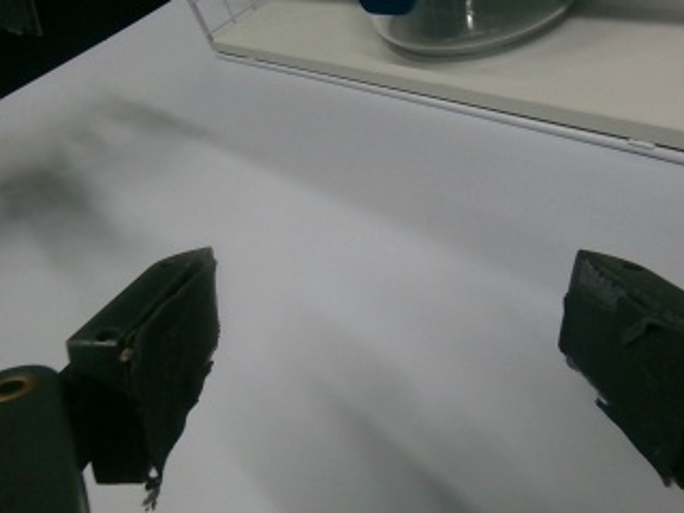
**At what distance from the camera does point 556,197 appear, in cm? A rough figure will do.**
Estimated at 20 cm.

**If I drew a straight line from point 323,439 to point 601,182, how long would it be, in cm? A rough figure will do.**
I'd say 15 cm.

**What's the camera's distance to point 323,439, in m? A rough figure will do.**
Close to 0.16 m.

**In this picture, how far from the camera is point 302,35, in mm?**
It's about 346 mm away.

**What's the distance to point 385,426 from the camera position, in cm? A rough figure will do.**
Close to 15 cm.

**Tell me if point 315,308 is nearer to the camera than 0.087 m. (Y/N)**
N

